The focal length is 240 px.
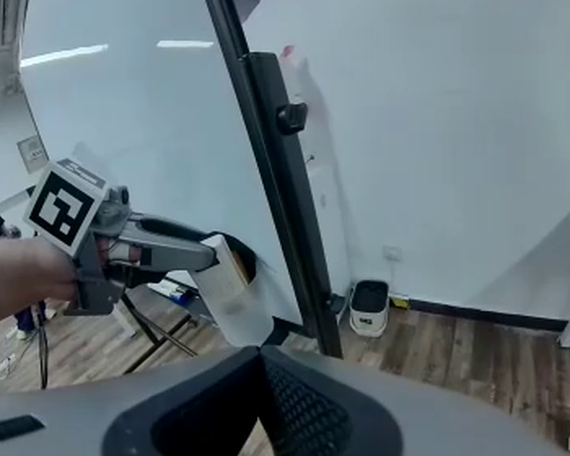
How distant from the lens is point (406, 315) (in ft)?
4.122

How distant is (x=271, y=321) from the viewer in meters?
0.339

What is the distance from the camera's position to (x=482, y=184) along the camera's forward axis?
83.2cm

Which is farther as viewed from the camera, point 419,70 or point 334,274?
point 334,274

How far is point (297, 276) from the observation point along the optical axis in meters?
0.270

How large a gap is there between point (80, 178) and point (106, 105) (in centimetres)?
25.0

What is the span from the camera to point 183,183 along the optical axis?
31.4 cm

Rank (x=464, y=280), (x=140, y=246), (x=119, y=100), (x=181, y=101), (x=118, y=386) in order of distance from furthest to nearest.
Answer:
(x=464, y=280) → (x=119, y=100) → (x=181, y=101) → (x=140, y=246) → (x=118, y=386)

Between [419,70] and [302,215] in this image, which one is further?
[419,70]

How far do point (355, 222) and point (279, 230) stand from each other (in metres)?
1.025

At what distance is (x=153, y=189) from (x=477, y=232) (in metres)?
1.176

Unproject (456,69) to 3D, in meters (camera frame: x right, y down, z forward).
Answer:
(0.615, -0.551, 0.696)

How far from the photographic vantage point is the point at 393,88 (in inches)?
33.27

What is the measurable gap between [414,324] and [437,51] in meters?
1.235

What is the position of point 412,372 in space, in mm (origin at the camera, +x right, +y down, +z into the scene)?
(611, 666, 1002)

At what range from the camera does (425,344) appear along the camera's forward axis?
109.1 centimetres

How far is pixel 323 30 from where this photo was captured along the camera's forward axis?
2.776 feet

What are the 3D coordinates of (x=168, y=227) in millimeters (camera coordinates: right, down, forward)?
(-145, -1, 285)

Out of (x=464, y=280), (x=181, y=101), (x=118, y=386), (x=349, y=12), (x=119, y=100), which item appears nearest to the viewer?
(x=118, y=386)

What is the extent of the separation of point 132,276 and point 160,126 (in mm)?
193

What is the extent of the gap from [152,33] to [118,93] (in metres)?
0.135

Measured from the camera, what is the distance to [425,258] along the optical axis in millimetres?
1108

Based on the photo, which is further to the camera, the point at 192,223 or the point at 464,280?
the point at 464,280
